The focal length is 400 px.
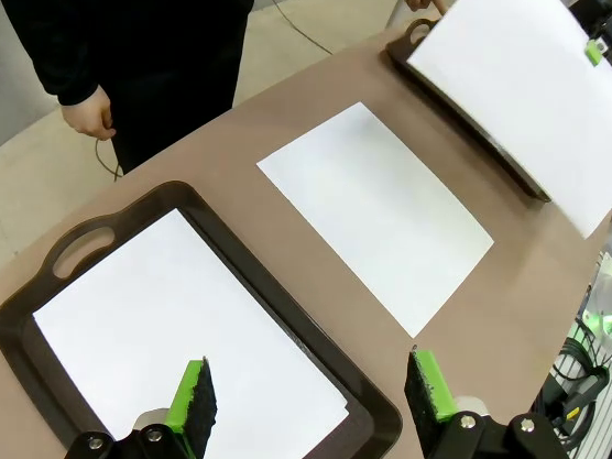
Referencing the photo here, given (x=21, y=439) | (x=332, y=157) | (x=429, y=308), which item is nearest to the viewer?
(x=21, y=439)

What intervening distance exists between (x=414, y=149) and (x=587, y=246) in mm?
392

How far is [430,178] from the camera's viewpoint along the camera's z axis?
0.57 meters

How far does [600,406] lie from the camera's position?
64.7 centimetres

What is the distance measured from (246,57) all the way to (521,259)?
161.0cm

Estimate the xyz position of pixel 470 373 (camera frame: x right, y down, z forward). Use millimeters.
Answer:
(214, 183, 459)

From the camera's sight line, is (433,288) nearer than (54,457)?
No

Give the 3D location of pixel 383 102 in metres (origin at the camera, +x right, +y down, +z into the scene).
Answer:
(0.126, -0.206, 0.614)

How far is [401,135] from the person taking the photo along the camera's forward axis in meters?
0.59

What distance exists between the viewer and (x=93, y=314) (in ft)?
1.25

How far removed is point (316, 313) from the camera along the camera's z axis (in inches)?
17.48

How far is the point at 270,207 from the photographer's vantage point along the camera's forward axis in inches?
19.12

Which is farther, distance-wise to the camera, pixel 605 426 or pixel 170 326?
pixel 605 426

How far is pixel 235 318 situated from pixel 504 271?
39.4cm

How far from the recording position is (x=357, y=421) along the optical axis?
40.1 centimetres

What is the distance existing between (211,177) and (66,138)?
129.6 cm

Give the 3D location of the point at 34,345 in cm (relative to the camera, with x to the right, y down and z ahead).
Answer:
(-29.6, 12.1, 34.8)

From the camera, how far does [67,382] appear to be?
1.127ft

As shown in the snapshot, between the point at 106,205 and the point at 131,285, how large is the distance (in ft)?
0.35

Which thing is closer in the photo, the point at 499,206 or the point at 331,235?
the point at 331,235

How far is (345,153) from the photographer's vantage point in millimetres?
549

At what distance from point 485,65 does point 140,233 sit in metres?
0.42

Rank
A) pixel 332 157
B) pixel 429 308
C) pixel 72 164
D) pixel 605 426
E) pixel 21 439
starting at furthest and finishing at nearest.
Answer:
pixel 72 164, pixel 605 426, pixel 332 157, pixel 429 308, pixel 21 439
